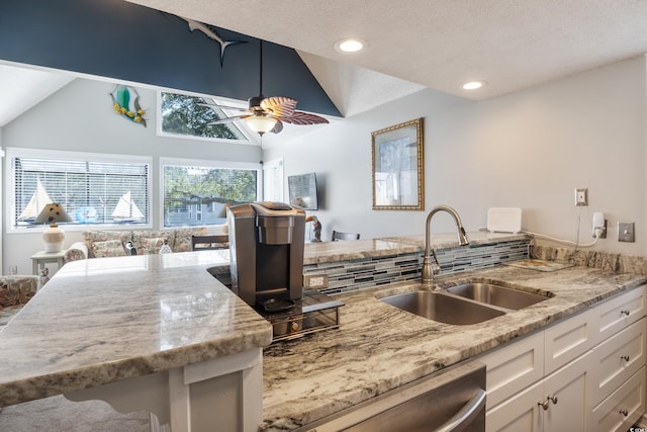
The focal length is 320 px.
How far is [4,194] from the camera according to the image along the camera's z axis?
4.39m

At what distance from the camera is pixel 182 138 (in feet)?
18.4

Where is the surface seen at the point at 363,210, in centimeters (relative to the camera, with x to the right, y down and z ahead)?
(50, -6, 399)

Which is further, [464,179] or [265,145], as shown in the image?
[265,145]

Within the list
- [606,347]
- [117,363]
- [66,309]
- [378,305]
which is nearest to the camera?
[117,363]

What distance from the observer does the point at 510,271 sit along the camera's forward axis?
74.5 inches

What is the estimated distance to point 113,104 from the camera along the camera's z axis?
5.04 m

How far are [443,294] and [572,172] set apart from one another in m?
1.38

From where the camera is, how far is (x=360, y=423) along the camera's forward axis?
2.20ft

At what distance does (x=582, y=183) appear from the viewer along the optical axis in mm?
2039

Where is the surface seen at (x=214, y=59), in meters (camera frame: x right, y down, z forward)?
(-1.15, -1.66, 3.41)

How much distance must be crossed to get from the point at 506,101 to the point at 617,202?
1002 millimetres

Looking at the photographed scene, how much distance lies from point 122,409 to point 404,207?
3.10 meters

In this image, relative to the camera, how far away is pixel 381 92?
11.5 ft

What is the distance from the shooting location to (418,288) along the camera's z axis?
4.94ft

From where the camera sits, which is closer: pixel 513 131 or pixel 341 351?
pixel 341 351

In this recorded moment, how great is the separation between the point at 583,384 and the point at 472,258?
0.76m

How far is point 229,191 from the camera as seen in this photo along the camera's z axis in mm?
6199

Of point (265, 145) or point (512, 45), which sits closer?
point (512, 45)

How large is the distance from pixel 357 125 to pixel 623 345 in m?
3.16

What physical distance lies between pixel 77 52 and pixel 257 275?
2902 mm

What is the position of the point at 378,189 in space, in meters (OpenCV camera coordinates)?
(0.63, -0.30, 3.68)

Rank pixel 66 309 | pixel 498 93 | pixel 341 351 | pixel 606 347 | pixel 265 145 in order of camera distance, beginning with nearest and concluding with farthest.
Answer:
pixel 66 309 → pixel 341 351 → pixel 606 347 → pixel 498 93 → pixel 265 145
